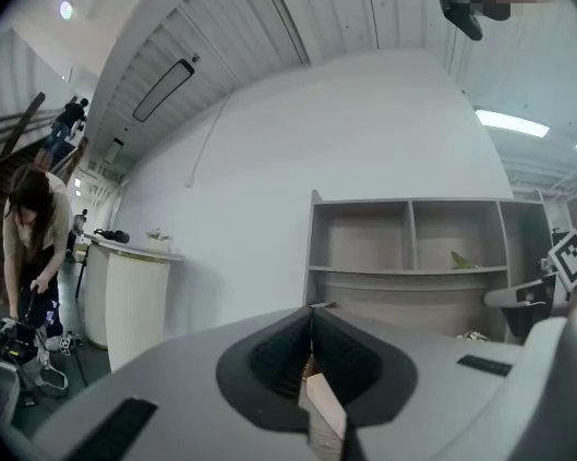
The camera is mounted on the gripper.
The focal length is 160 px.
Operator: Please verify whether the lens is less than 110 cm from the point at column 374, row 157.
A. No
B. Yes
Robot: B
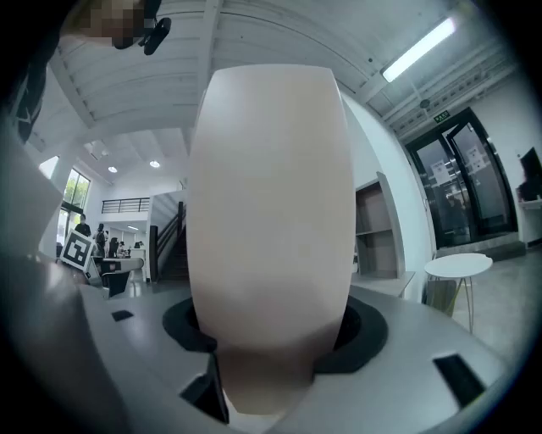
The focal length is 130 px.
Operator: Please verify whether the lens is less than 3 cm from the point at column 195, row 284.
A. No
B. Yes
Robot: A
